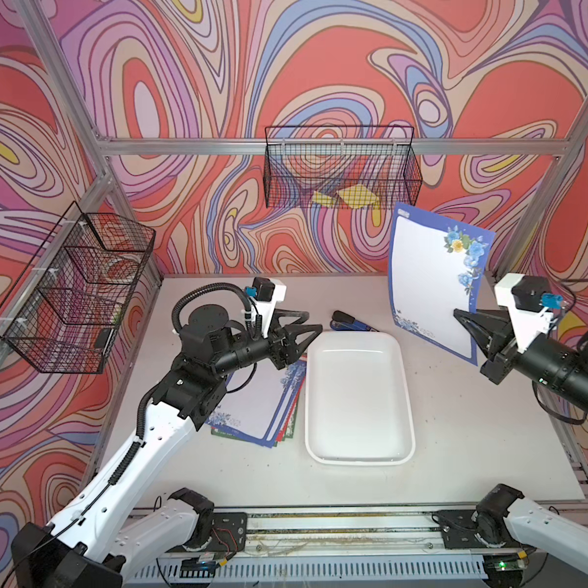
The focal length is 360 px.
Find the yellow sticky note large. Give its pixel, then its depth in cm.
(357, 196), 92.5 cm
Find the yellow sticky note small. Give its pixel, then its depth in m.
(327, 202), 0.851 m
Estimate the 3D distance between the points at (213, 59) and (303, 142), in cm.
25.8
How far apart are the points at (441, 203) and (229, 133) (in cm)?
63.1
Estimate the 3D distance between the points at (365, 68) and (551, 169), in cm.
57.5
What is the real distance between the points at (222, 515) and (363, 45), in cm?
105.3
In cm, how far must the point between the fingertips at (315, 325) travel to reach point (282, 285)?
11.6
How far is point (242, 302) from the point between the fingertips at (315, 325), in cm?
15.9
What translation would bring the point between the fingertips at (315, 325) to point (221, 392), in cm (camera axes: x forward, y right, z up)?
-10.6, -14.3, -9.8
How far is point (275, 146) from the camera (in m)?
0.89
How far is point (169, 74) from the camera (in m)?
0.81
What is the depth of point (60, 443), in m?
0.79
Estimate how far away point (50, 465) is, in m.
0.77
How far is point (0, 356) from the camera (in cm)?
61.0
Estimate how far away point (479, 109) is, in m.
0.86
